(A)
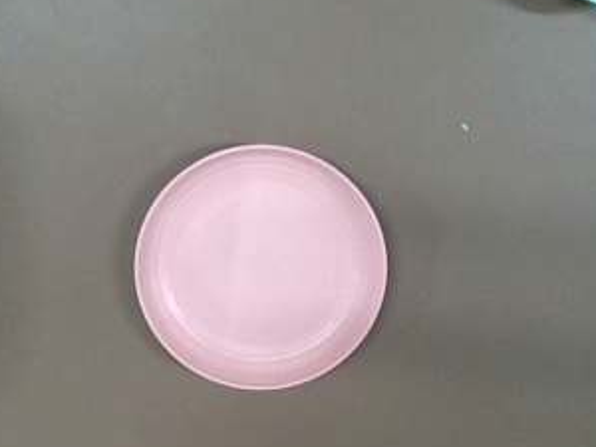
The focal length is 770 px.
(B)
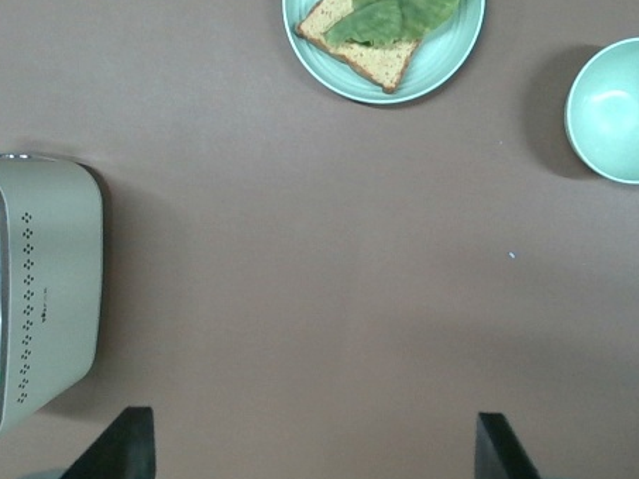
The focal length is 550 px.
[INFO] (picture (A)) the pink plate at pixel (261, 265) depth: 63 centimeters
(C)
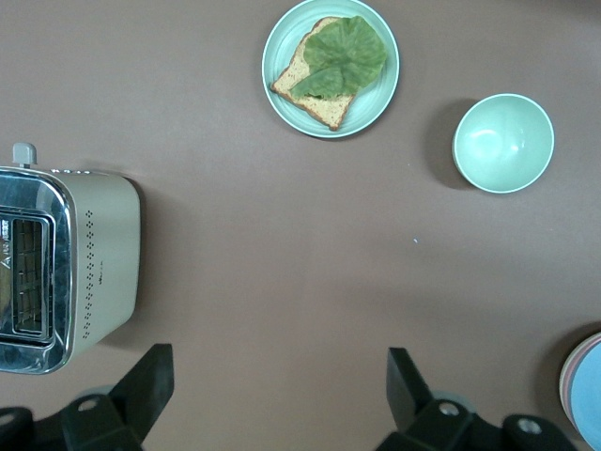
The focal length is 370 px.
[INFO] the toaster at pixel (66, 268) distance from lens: 42 centimeters
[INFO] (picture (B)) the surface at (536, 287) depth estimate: 57 centimeters
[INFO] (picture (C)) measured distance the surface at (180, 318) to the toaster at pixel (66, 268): 22 centimeters
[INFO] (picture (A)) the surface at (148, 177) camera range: 61 centimeters
